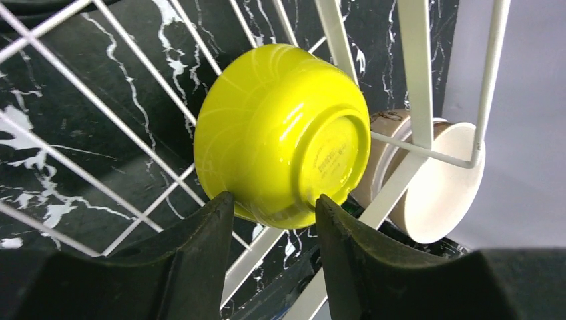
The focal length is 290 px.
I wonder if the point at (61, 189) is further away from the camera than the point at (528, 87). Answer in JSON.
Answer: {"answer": false}
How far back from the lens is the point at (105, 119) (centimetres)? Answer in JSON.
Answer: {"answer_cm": 16.1}
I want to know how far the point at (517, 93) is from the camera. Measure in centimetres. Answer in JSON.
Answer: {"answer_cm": 42.8}
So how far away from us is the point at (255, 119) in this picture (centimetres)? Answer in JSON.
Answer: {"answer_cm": 12.9}
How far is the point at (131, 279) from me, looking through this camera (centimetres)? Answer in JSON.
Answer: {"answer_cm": 4.6}
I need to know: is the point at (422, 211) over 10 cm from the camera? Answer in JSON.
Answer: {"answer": true}
